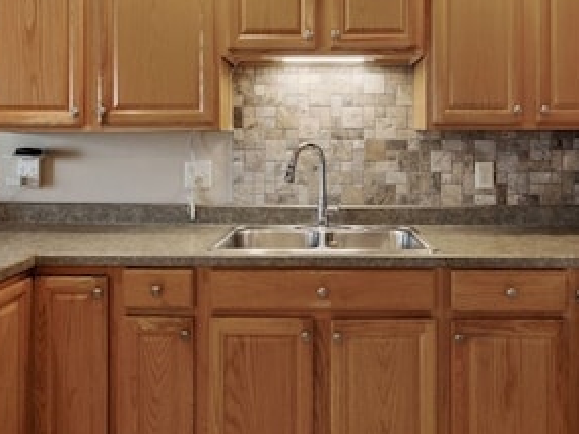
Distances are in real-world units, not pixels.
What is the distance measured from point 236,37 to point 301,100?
1.44 ft

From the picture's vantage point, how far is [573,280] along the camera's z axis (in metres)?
1.91

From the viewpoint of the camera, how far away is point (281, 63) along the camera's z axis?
7.95ft

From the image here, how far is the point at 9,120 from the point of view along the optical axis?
2.24m

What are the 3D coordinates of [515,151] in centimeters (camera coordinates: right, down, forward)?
(94, -28, 244)

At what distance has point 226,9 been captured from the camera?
212 cm

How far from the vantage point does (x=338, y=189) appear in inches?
97.8

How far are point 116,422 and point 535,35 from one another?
1993 millimetres

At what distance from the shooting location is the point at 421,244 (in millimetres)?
2144

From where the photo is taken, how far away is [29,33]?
2183mm

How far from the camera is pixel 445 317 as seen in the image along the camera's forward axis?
1.96 m

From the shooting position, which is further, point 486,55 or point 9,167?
point 9,167

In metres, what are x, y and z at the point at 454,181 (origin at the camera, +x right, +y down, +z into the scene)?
(0.69, -0.16, 2.46)

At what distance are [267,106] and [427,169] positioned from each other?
2.39 feet

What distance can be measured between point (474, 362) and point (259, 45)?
1.32 metres

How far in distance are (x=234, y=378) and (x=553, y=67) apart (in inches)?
62.1

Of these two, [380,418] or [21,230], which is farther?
[21,230]

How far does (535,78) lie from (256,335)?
136cm

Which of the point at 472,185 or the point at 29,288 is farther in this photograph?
the point at 472,185

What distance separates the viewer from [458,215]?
2.46 m

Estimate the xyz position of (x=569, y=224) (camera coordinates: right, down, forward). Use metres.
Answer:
(1.16, 0.02, 2.44)
